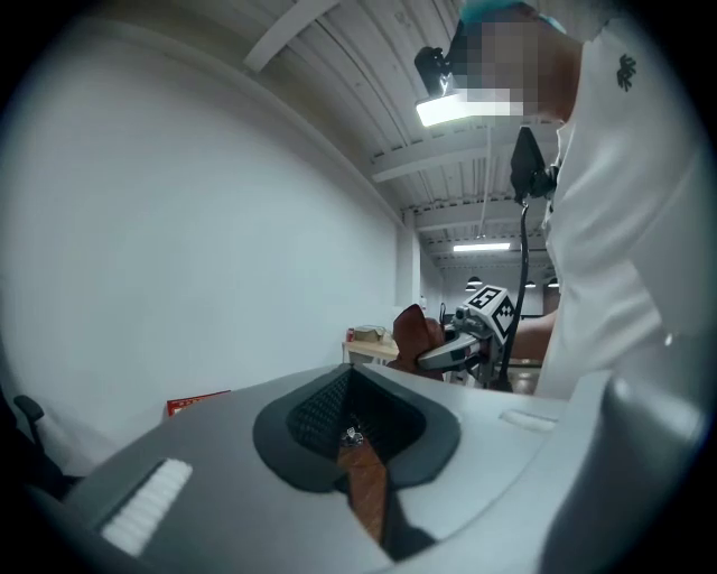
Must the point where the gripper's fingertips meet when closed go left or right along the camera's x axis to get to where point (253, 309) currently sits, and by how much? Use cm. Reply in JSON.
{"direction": "left", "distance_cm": 58.0}

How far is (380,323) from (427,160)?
1761 mm

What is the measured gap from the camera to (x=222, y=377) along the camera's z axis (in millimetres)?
650

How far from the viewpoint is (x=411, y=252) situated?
2240 mm

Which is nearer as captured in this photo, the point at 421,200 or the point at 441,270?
the point at 421,200

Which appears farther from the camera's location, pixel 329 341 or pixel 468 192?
pixel 468 192

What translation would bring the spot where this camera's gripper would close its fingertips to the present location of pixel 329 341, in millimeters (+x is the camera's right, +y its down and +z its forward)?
(-239, 377, 1163)

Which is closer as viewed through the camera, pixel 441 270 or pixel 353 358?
pixel 353 358

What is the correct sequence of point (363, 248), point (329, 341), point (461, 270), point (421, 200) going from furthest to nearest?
point (461, 270)
point (421, 200)
point (363, 248)
point (329, 341)

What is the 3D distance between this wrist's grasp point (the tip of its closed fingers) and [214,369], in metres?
0.952

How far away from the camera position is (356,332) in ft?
4.926

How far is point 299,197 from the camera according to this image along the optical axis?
106.2 centimetres

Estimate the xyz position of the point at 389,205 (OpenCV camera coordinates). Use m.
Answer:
(0.369, -1.003, 1.969)

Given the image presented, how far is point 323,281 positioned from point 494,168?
2.260 metres

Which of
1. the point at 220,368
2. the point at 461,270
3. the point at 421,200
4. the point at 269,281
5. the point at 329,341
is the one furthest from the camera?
the point at 461,270

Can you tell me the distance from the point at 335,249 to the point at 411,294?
1260mm

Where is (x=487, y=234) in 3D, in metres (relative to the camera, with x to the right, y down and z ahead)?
(2.474, -0.993, 2.733)

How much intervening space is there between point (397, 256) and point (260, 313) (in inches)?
76.26

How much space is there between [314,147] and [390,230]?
137.6 centimetres

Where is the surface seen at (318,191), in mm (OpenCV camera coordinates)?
(-319, -745, 1201)

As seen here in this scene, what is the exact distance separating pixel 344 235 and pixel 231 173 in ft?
3.151

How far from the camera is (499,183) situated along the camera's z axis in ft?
5.230

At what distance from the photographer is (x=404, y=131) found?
1.257 meters

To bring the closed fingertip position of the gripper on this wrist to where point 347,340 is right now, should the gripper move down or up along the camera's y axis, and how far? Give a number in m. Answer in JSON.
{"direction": "down", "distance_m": 0.422}

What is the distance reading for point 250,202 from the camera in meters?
0.795

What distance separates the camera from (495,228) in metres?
2.465

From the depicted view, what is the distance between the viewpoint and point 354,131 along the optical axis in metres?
1.317
